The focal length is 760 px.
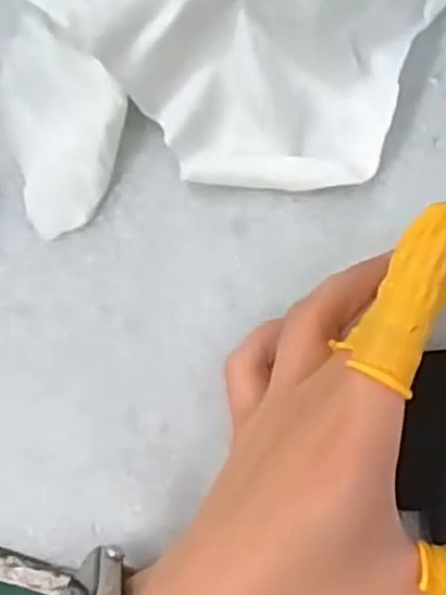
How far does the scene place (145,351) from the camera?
28.7 cm

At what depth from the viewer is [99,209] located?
304 millimetres

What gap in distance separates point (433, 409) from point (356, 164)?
0.296 ft

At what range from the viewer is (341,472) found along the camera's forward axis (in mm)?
195

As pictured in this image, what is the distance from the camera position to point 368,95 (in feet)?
0.927

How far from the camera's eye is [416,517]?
24.2cm

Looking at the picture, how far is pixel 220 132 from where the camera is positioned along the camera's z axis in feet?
0.948

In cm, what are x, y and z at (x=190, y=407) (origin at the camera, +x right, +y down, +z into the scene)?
(-1.1, 4.0, 27.5)

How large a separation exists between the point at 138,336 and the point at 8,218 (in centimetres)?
7.1

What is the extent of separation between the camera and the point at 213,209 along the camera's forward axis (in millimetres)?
295

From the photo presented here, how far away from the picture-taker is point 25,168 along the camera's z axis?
315 mm

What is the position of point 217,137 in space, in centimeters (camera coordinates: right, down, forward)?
(-0.1, -5.5, 29.0)

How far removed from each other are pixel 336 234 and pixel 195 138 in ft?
0.201

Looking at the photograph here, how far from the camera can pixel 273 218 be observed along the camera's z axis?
0.288 meters

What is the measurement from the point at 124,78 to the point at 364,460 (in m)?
0.163

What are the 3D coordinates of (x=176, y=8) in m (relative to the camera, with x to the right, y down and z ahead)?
(-0.013, -0.091, 0.273)
